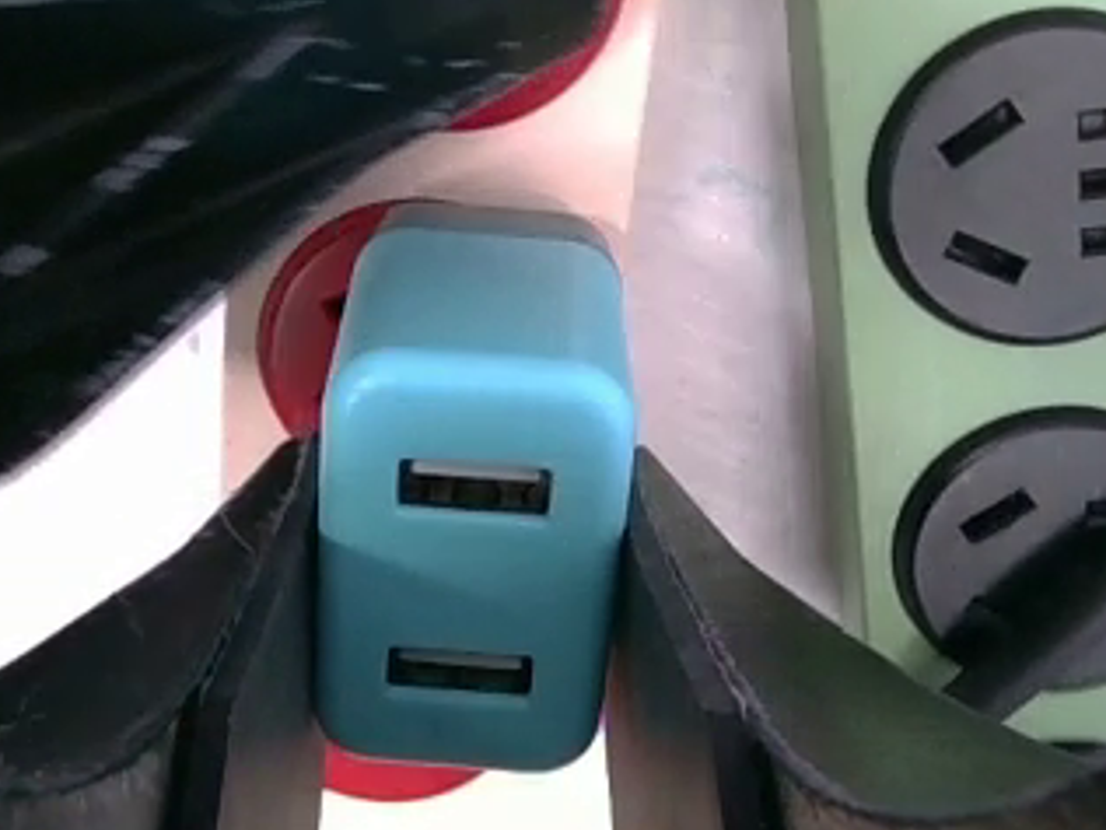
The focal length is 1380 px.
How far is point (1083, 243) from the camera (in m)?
0.152
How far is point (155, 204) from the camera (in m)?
0.117
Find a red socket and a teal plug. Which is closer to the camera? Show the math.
Red socket: pixel (306, 288), depth ≈ 15.7 cm
Teal plug: pixel (470, 572), depth ≈ 12.1 cm
Depths: 12.1 < 15.7
Closer to the camera: teal plug
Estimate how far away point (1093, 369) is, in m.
0.157
